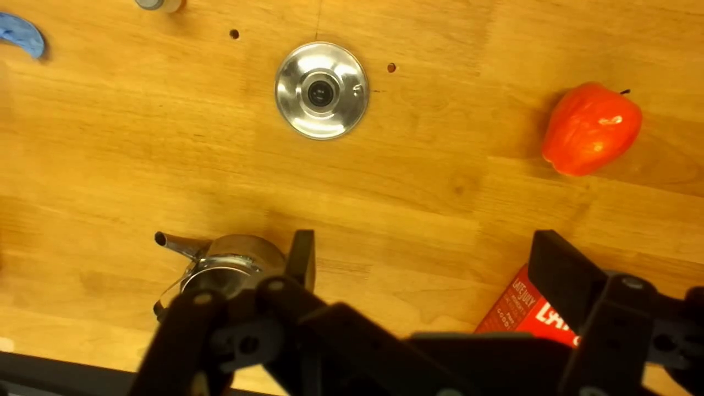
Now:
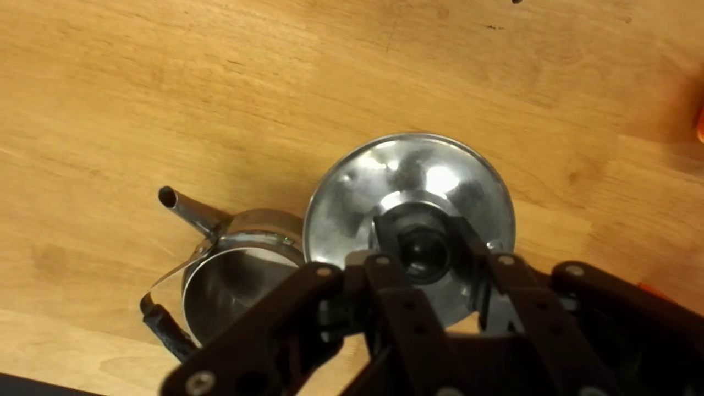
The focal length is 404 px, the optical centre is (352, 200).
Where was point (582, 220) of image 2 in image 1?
[472, 220]
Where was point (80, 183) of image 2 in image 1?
[105, 227]
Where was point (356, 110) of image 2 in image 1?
[289, 159]
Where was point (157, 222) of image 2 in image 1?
[161, 249]
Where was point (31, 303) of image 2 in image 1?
[84, 312]
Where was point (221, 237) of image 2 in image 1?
[200, 260]
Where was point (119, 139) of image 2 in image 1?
[128, 195]
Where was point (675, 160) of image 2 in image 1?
[535, 170]
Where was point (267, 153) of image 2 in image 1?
[230, 194]
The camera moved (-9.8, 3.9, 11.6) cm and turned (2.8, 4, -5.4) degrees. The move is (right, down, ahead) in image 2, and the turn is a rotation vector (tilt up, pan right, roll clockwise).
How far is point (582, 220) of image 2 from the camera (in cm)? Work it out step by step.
In image 1: (472, 220)
Lens distortion: small
Without the rotation = (472, 220) rotated by (-2.8, -4, 5.4) degrees = (439, 249)
Disparity in x = 439 - 582 = -143 px
Pixels from centre = 439 - 352 = 87 px
Depth = (focal length * move right - pixels from centre * move ahead) / disparity = (404 * (-9.8) - 87 * 11.6) / (-143) = (-3959.2 - 1009.2) / (-143) = -4968.4 / (-143) = 34.7 cm
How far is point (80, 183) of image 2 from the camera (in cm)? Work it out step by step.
In image 1: (105, 227)
Lens distortion: small
Without the rotation = (105, 227) rotated by (-2.8, -4, 5.4) degrees = (61, 223)
Disparity in y = 223 - 183 = 40 px
Pixels from centre = 223 - 200 = 23 px
Depth = (focal length * move down - pixels from centre * move ahead) / disparity = (404 * 3.9 - 23 * 11.6) / 40 = (1575.6 - 266.8) / 40 = 1308.8 / 40 = 32.7 cm
